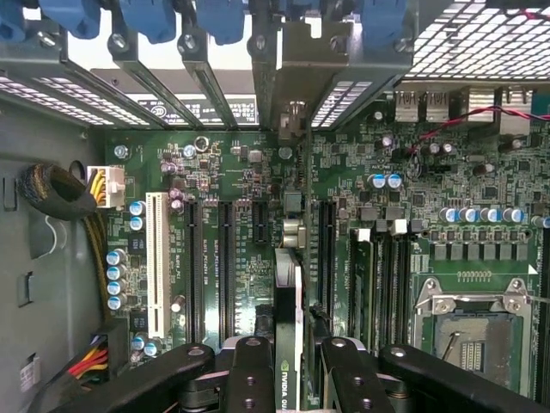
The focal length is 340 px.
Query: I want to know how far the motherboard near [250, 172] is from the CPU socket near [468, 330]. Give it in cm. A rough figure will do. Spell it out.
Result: Seventeen centimetres
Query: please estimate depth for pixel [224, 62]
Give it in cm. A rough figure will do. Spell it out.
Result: Eleven centimetres
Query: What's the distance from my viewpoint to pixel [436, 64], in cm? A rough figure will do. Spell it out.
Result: Fifteen centimetres
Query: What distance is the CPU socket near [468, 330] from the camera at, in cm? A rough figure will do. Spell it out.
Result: Twenty-one centimetres
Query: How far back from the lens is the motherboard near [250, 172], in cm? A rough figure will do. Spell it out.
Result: Twenty-one centimetres
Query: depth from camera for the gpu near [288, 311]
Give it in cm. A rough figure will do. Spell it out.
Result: Thirteen centimetres
